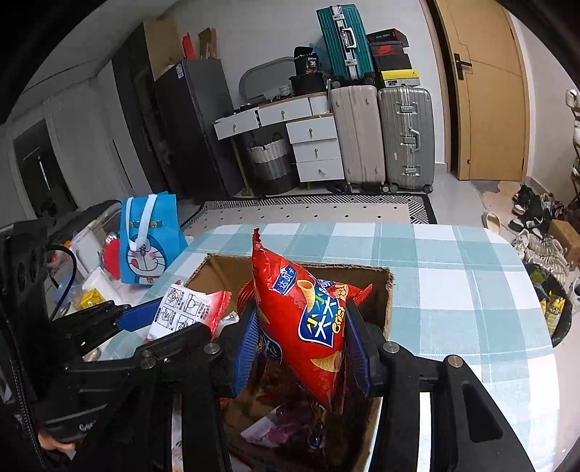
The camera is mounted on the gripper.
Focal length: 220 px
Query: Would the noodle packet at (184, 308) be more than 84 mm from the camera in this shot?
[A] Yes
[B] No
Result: [A] Yes
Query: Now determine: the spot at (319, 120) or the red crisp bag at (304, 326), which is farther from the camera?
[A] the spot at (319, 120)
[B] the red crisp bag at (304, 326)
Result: [A] the spot at (319, 120)
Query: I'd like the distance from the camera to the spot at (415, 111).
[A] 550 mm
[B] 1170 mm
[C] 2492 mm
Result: [B] 1170 mm
